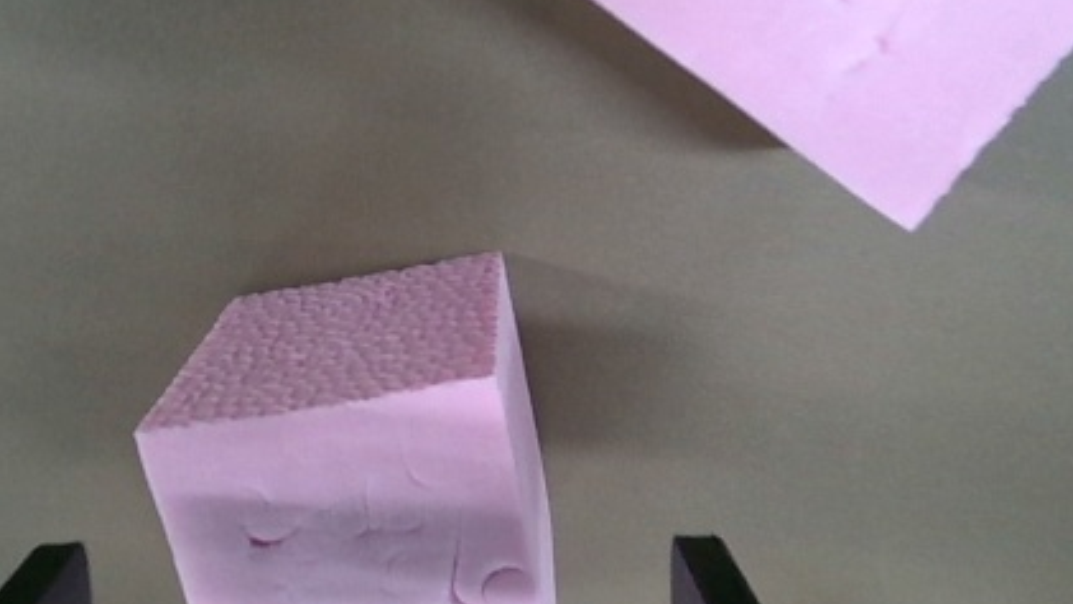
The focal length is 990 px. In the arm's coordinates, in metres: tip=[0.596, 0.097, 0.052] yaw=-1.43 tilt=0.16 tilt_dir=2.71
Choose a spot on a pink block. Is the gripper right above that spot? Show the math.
Pink block: at (368, 513)
Spot straight below the gripper: (382, 556)
Gap right in the picture ≈ -0.002 m
Gap up in the picture ≈ 0.009 m
Picture right, in the arm's axes = (cos(yaw), sin(yaw)) = (cos(-1.43), sin(-1.43)) = (0.140, -0.990)
Picture up, in the arm's axes = (-sin(yaw), cos(yaw)) = (0.990, 0.140)
Move = gap right × picture right + gap up × picture up = -0.002 × (0.140, -0.990) + 0.009 × (0.990, 0.140) = (0.009, 0.003) m
Target = tip + move = (0.596, 0.097) + (0.009, 0.003) = (0.605, 0.100) m
Length of the move = √(0.009² + 0.003²) = 0.009 m
Lined up (within 0.02 m)? 0.009 < 0.02, so yes
